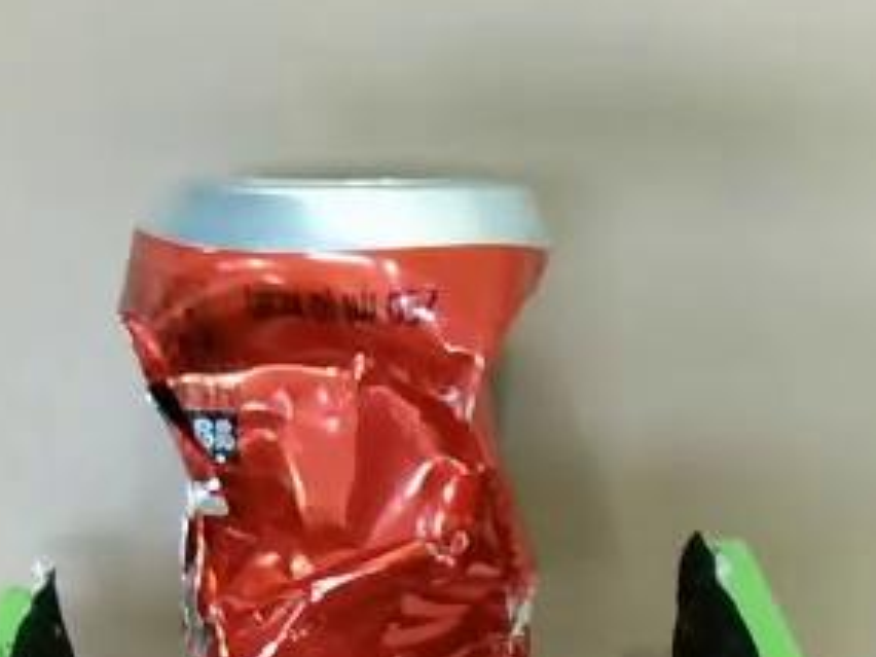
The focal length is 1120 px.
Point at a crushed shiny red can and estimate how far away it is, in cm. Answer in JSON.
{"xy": [316, 322], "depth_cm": 11.7}
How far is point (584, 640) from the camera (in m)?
0.164
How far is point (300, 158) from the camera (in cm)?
16.4
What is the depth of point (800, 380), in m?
0.161
